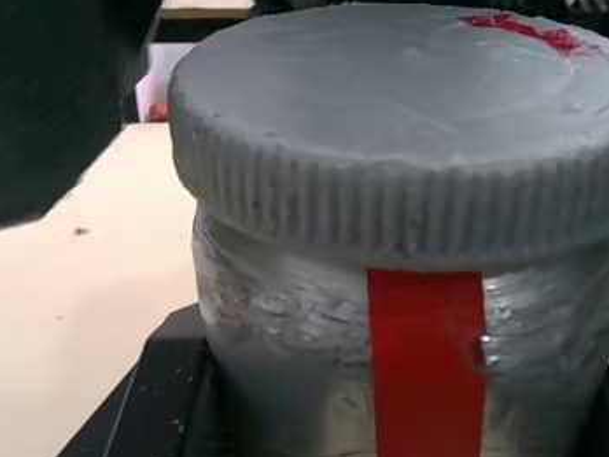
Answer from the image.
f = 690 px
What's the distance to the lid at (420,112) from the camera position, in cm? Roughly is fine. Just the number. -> 6
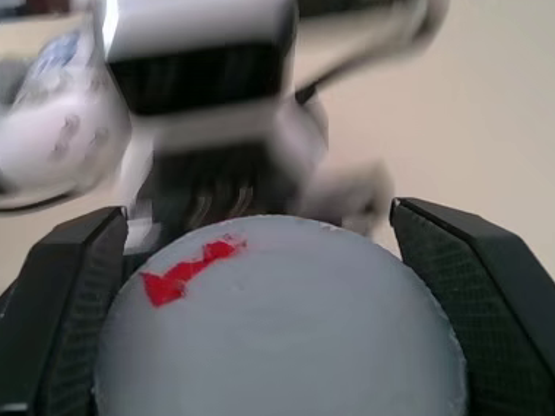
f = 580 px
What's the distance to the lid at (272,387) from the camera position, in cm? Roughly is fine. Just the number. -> 7
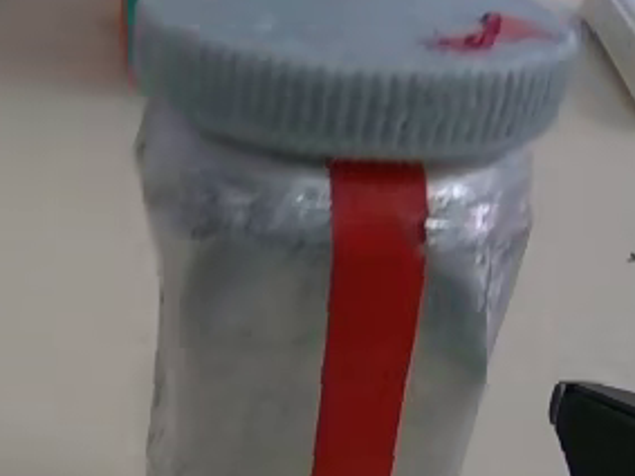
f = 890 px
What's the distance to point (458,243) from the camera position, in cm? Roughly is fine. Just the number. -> 9
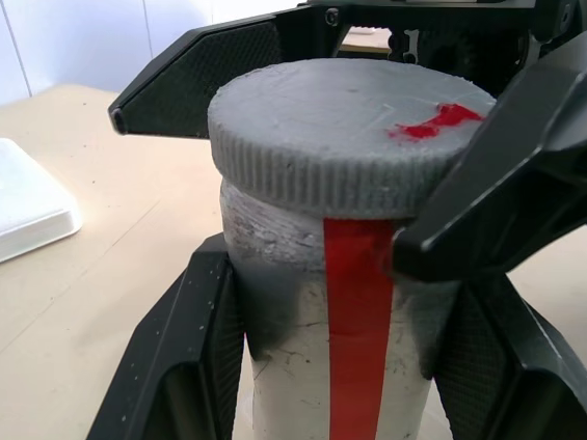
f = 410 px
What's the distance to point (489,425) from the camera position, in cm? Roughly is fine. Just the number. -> 6
